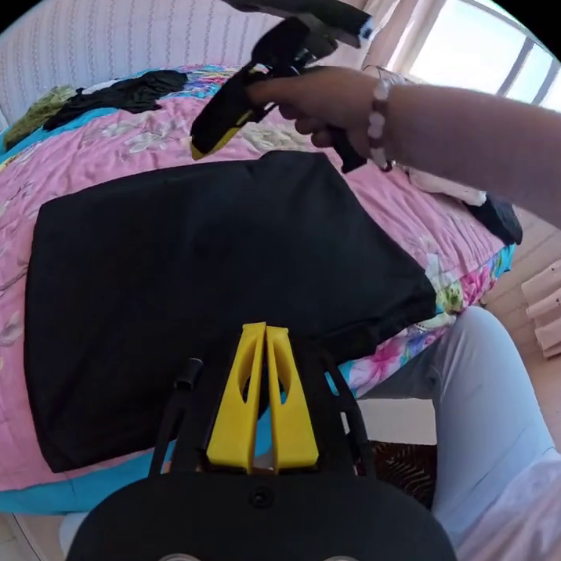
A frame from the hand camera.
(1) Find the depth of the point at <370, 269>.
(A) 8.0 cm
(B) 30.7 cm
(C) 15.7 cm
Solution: B
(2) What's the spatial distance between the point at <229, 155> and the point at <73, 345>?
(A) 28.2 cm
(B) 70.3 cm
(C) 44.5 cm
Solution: C
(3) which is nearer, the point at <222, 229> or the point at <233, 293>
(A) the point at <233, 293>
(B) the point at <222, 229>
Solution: A
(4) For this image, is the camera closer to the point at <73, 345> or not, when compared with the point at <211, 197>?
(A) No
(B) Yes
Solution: B
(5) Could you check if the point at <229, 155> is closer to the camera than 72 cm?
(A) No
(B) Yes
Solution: B
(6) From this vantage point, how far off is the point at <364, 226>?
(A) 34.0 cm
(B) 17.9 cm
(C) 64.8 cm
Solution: A
